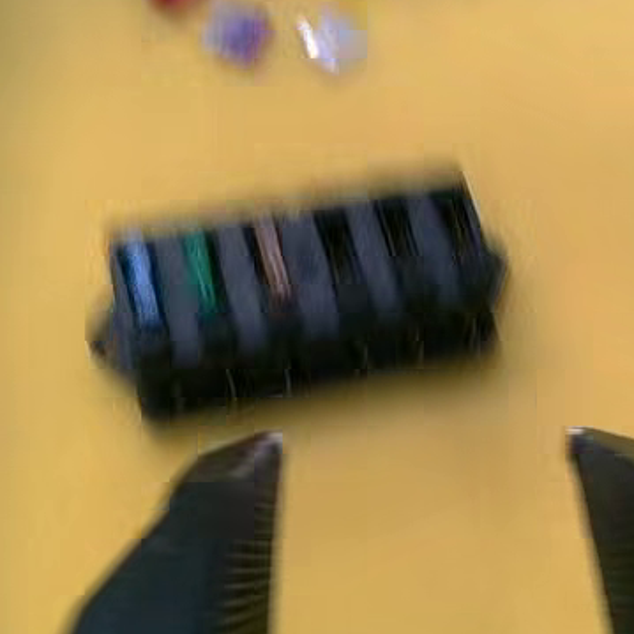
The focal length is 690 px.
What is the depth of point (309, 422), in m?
0.177
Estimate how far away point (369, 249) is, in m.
0.174
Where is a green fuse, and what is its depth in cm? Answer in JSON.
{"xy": [196, 251], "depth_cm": 16.8}
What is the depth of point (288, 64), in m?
0.216
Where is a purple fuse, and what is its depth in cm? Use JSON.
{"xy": [239, 30], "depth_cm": 21.9}
